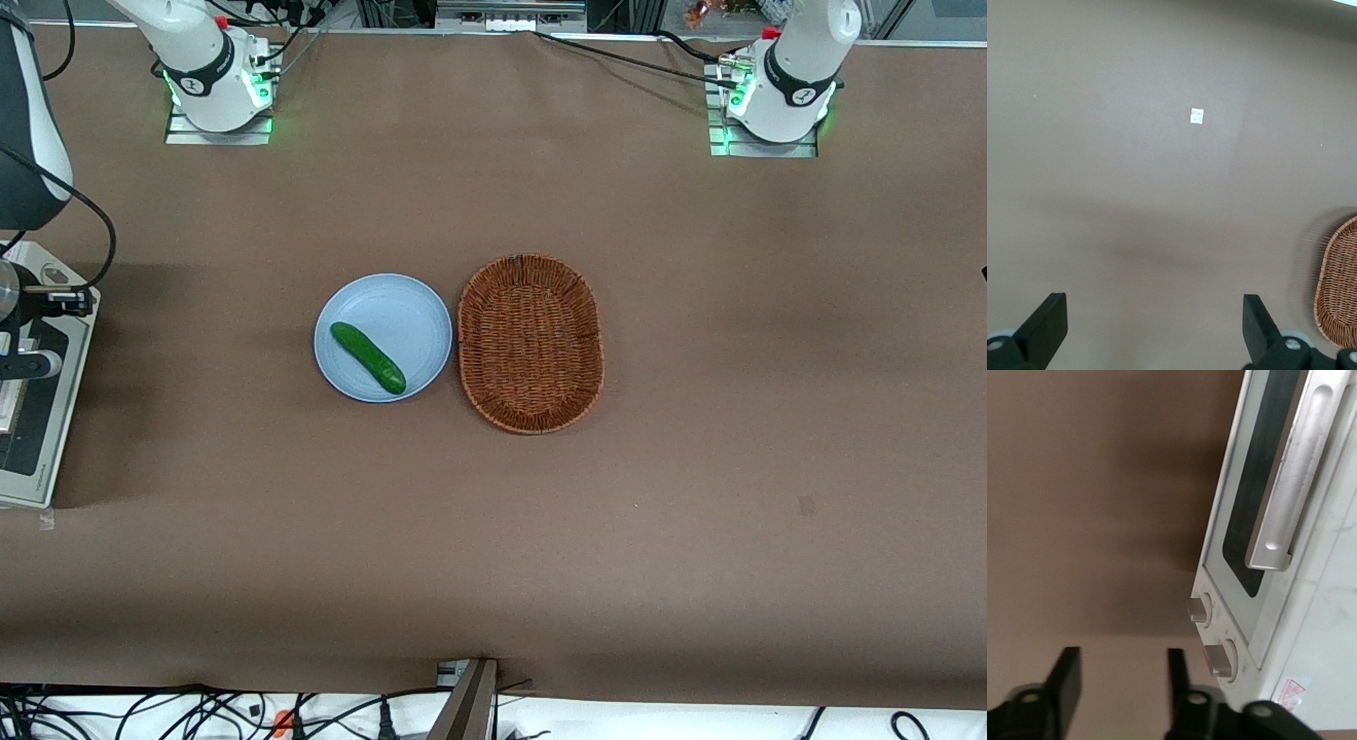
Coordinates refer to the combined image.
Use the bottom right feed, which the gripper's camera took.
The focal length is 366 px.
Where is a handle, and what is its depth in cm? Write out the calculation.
Pixel: (1302, 461)
Endpoints: (1276, 452), (1318, 466)
Size in the image = √((1318 − 1276)² + (466 − 452)²) = 44 px
Real size ≈ 2.5 cm
Depth = focal length × real size / size in the image = 366 × 2.5 / 44 = 20.8 cm
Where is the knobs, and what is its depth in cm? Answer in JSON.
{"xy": [1220, 661], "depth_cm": 31.2}
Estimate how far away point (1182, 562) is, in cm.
44.9
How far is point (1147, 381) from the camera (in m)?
0.353
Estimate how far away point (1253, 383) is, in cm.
32.5
